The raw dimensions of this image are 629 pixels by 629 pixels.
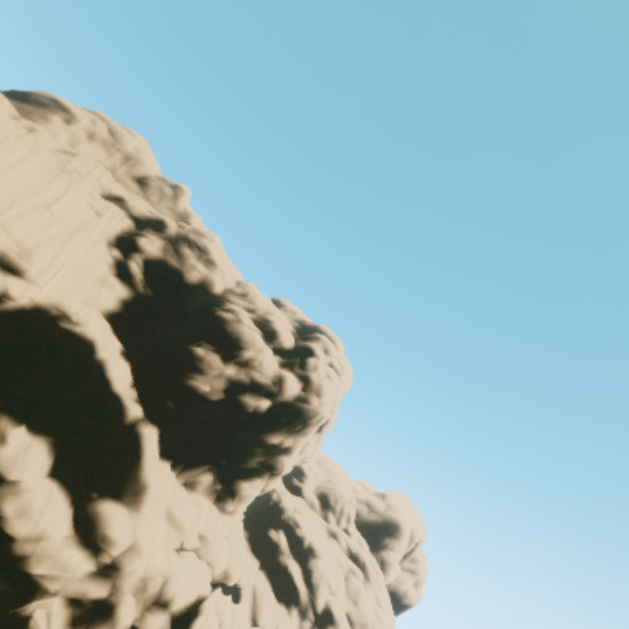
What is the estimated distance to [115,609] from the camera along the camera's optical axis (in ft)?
78.4

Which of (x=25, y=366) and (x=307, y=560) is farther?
(x=307, y=560)

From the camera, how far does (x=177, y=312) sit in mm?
38042

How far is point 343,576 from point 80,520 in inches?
1501

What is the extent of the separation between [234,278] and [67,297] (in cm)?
1440

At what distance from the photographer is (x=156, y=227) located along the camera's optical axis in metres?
39.4

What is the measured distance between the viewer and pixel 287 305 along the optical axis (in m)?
47.7

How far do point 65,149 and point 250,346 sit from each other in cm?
1858

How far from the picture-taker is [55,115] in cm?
3837

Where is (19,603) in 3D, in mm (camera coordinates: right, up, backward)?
(-11631, -11359, -22118)

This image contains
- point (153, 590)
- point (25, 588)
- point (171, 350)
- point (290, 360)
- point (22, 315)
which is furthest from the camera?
point (290, 360)

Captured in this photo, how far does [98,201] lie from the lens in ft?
119

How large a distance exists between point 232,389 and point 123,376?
723 centimetres

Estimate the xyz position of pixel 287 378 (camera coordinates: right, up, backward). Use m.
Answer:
(-1.79, -4.25, -36.36)

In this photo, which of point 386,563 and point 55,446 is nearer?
point 55,446

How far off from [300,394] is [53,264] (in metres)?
17.3

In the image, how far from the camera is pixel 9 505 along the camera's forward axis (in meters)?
23.2

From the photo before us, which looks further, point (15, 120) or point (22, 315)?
point (15, 120)

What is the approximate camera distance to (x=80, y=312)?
28.8 m

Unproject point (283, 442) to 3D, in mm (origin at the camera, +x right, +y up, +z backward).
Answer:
(-1995, -8557, -36274)

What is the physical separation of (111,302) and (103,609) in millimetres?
16961

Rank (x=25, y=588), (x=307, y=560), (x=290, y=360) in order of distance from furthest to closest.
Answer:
1. (x=307, y=560)
2. (x=290, y=360)
3. (x=25, y=588)

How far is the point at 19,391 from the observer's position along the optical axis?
26.9 meters
